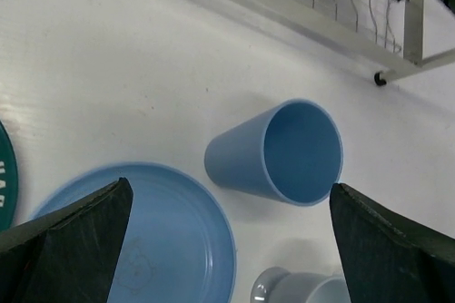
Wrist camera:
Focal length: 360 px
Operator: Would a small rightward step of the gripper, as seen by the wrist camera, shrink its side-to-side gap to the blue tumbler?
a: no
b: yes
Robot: b: yes
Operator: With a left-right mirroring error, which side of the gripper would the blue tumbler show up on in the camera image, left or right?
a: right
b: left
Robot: b: left
